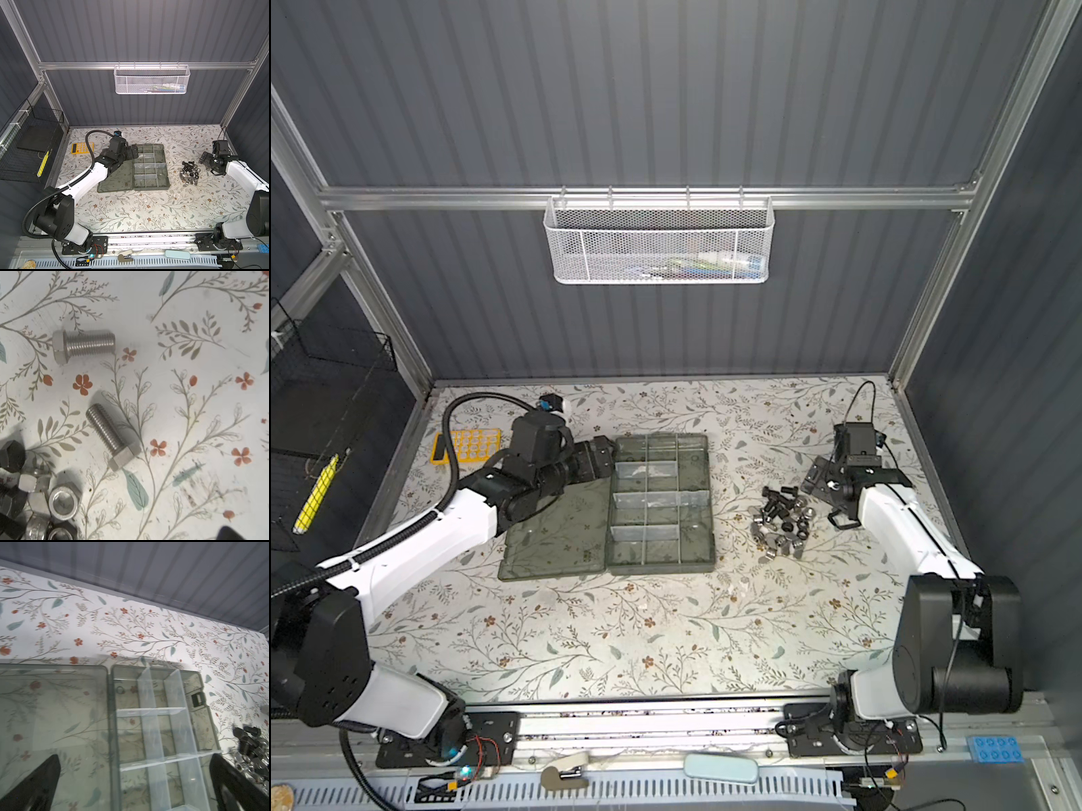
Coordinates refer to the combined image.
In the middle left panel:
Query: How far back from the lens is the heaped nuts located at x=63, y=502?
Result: 17.9 centimetres
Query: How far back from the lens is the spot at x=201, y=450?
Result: 19.4 centimetres
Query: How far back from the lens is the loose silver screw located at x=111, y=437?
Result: 17.8 centimetres
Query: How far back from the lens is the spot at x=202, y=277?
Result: 20.6 centimetres
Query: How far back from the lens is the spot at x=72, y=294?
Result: 20.3 centimetres
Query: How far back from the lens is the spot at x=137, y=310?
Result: 20.3 centimetres
